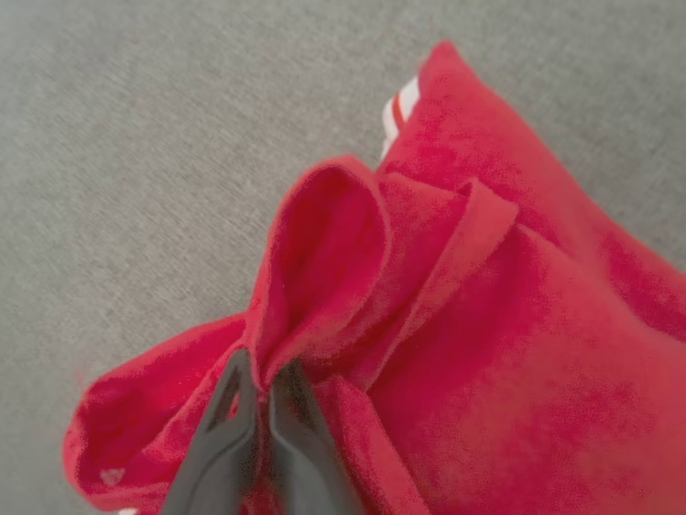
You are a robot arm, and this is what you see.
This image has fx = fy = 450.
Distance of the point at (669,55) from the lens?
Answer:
Around 0.132 m.
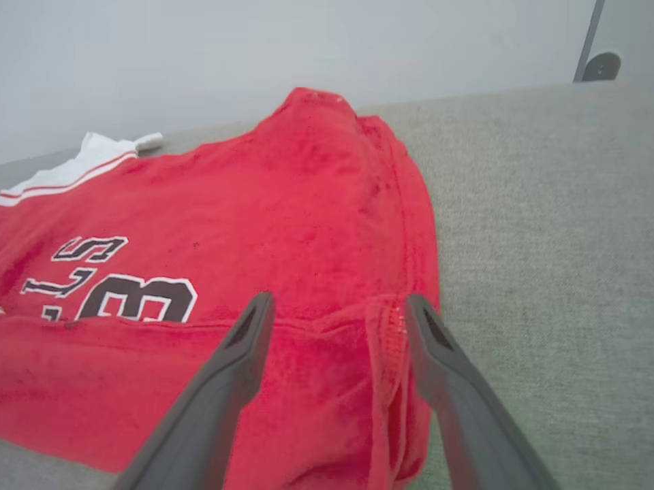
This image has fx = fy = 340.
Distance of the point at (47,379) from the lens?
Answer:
Around 0.179 m.
